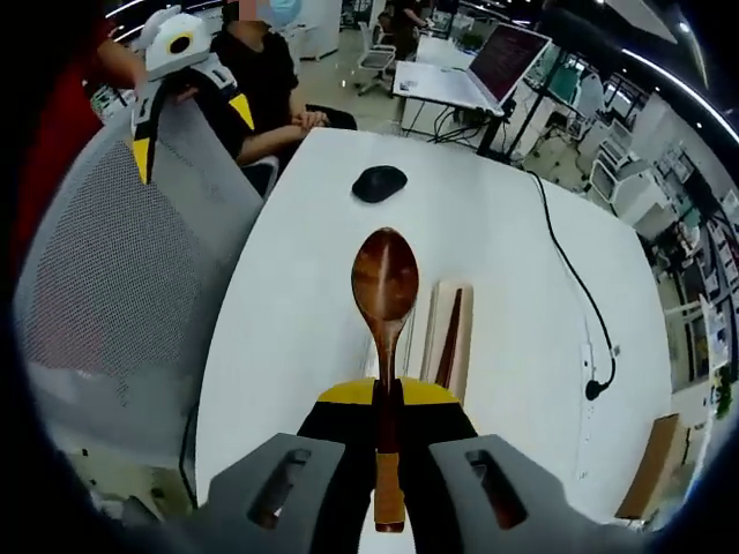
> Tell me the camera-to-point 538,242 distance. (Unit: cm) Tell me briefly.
41.2 centimeters.
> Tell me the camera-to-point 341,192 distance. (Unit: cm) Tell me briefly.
40.0 centimeters.
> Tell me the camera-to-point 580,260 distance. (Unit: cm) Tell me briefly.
41.4 centimeters.
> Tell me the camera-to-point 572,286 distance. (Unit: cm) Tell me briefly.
37.3 centimeters.
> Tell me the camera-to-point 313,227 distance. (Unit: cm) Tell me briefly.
35.6 centimeters.
